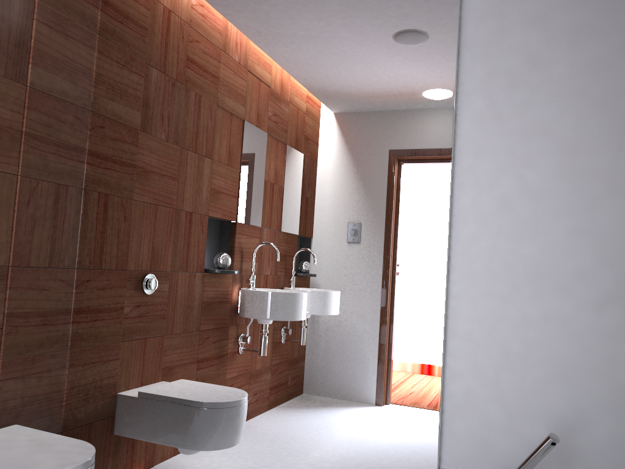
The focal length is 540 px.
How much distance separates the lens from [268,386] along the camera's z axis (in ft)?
5.89

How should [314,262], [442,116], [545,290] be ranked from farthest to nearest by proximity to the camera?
[314,262]
[442,116]
[545,290]

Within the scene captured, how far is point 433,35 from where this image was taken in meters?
1.69

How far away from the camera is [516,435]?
5.00 feet

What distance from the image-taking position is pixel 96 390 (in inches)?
80.9

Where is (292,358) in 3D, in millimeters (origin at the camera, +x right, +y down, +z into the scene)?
(-67, 406, 1771)

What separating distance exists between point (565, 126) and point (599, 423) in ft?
2.70

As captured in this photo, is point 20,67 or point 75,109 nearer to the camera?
point 20,67

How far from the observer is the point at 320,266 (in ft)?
5.78

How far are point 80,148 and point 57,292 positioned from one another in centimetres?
57

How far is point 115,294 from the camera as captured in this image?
2.06 meters

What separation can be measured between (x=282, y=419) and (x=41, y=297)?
100 cm

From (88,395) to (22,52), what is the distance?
1.27 metres

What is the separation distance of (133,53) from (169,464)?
1551 mm

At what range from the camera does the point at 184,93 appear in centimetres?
202

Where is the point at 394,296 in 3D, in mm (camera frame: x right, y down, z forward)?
(252, 190, 1663)

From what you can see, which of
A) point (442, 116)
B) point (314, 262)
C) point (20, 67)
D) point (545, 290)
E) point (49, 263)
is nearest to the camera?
point (545, 290)

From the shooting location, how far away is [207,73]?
1.99m

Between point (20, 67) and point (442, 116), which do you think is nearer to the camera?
point (442, 116)

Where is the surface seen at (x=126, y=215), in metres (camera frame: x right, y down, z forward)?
(-0.71, -0.07, 2.07)

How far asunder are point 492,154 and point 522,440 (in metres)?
0.82

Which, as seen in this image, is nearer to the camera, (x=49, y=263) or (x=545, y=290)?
(x=545, y=290)

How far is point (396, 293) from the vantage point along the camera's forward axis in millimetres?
1661
